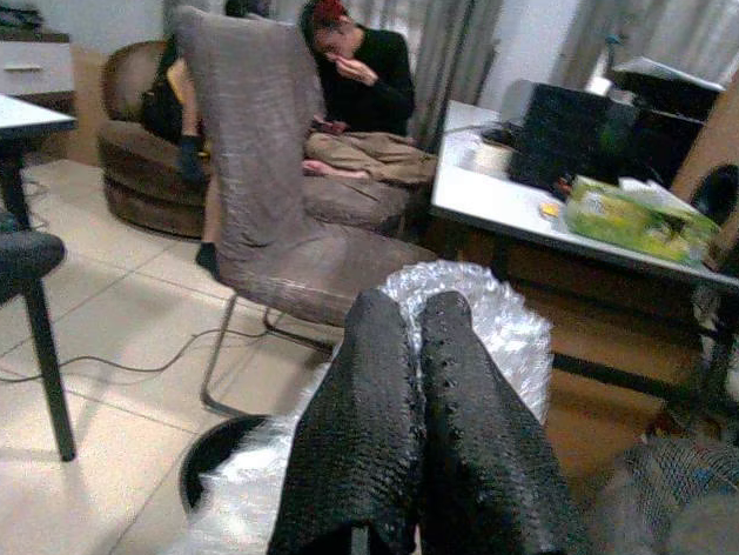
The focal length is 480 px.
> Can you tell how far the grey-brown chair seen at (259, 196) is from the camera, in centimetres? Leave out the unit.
99.9
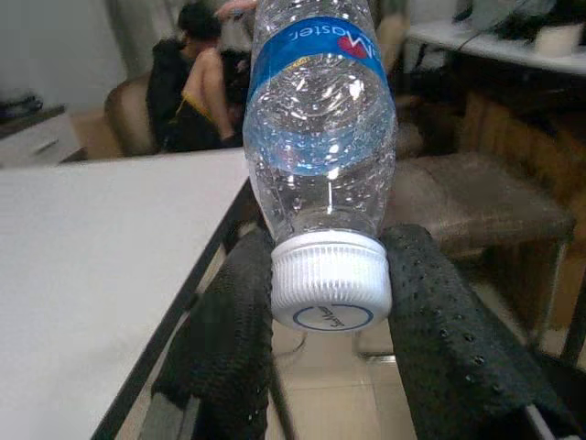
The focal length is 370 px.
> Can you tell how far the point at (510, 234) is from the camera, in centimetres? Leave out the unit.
77.9
